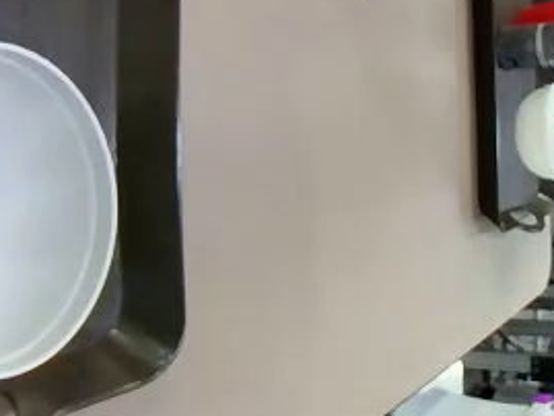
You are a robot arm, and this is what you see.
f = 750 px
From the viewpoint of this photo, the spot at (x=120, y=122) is 0.360 meters away.
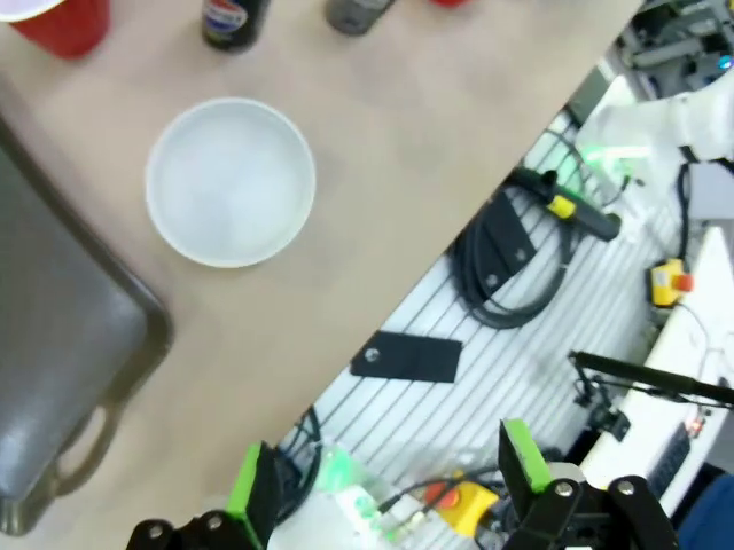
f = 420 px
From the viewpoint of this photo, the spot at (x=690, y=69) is 1.930 meters away.
